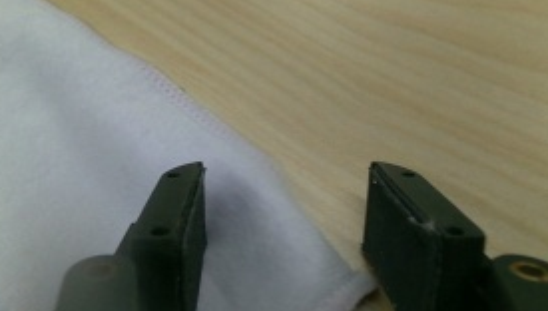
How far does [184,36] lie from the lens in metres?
0.162

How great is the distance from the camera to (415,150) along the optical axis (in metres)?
0.130

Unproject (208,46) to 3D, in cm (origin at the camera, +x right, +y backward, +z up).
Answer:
(-2.4, -15.9, 4.0)

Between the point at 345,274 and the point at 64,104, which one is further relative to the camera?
the point at 64,104

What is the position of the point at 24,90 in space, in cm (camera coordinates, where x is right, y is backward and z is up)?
(-8.8, -14.8, 2.3)

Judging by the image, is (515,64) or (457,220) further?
(515,64)

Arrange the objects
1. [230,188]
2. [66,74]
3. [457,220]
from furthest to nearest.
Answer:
1. [66,74]
2. [230,188]
3. [457,220]

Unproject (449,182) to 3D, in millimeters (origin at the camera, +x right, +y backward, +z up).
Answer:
(49, -124, -8)

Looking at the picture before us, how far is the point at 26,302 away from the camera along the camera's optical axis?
0.098m

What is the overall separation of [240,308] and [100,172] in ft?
0.186

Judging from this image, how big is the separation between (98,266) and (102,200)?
0.169 feet

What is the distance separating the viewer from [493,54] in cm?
14.3

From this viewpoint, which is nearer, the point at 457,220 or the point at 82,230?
the point at 457,220

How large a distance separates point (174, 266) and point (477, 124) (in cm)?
10.3

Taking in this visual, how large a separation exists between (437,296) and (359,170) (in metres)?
0.062

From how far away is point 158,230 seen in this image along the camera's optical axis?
0.070 m

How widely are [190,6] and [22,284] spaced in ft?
0.381

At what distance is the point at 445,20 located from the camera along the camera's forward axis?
15.2 cm

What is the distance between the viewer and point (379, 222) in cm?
8.8

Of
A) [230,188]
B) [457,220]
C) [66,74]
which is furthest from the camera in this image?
[66,74]

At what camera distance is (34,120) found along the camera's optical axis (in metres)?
0.137

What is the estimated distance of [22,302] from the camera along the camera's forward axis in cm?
9.8

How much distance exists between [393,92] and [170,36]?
0.084 metres
